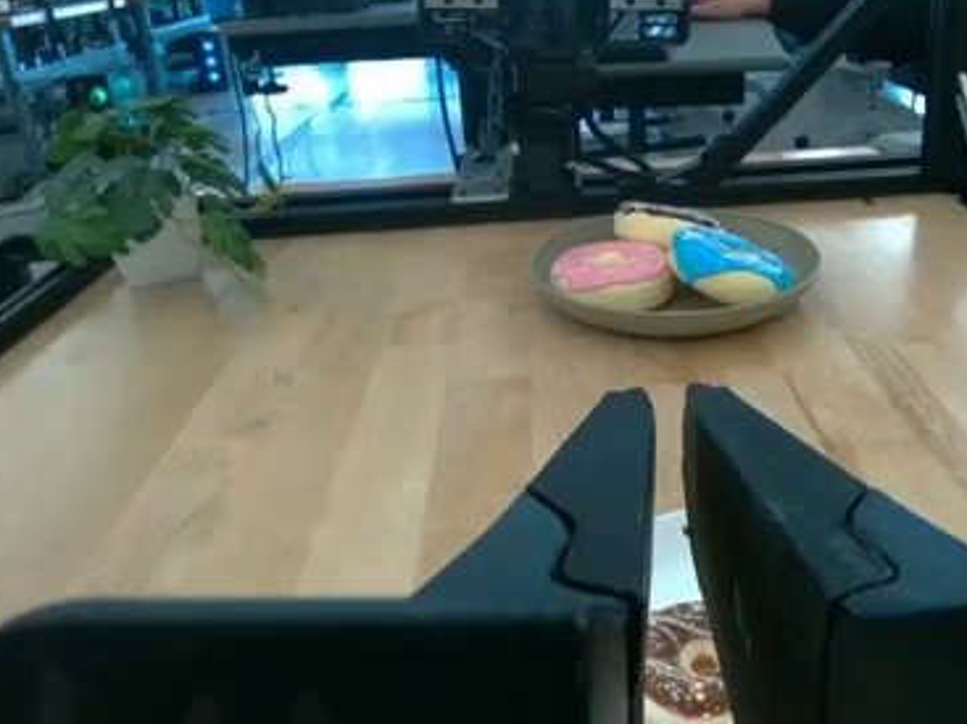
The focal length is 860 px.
> teleop check: sideways distance from claw to the chocolate donut at pixel x=686, y=654 (centimeters)?
2.6 cm to the right
> How far forward until the jaws are level with the chocolate donut at pixel x=686, y=654 (centimeters)?
12.9 cm
> Should the hand be moved left or right to match up with the grey plate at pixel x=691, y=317?
right
